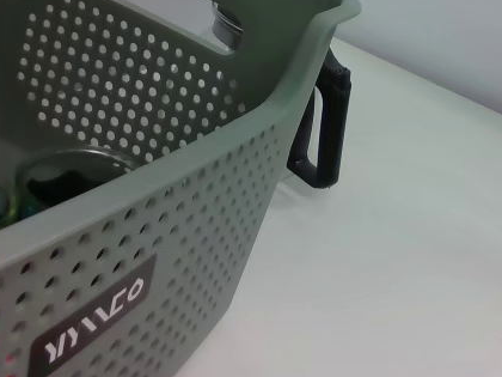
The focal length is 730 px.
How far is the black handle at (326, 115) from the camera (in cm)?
55.3
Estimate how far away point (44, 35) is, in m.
0.453
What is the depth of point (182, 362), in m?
0.354
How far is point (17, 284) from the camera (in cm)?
19.4
